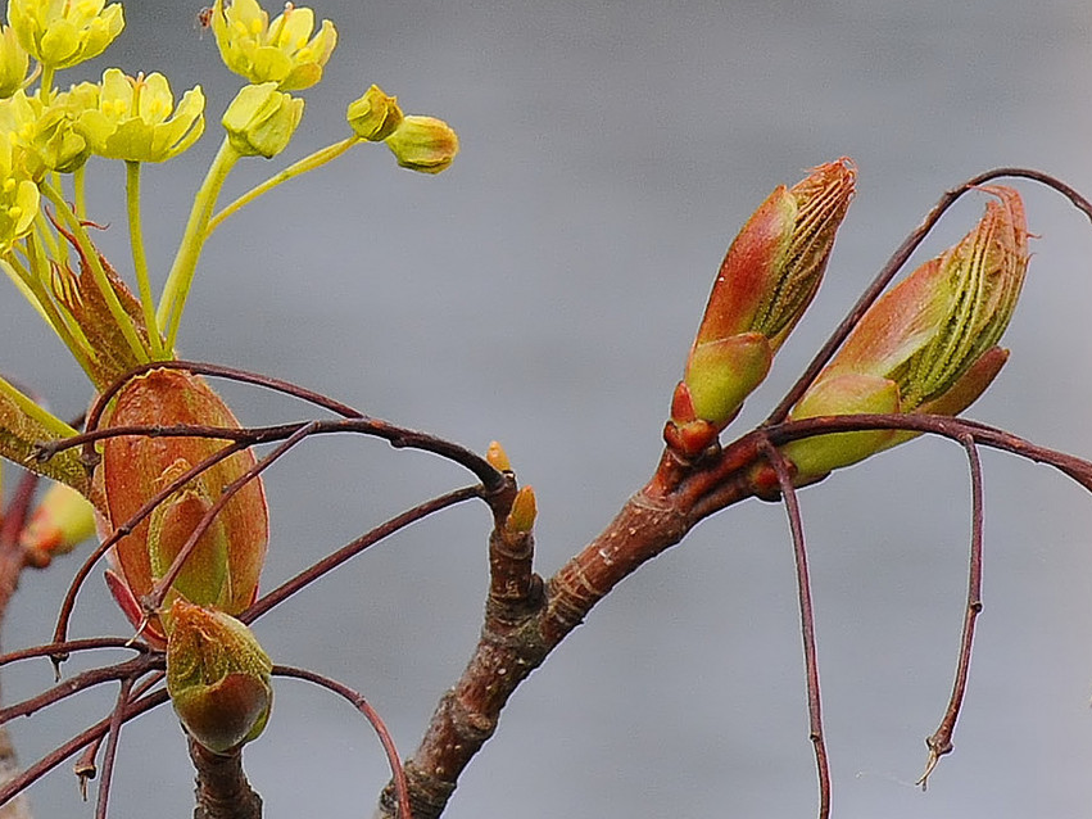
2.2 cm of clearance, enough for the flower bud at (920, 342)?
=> Yes
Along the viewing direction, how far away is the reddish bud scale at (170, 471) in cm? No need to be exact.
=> 17 cm
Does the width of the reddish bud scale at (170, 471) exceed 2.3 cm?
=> No
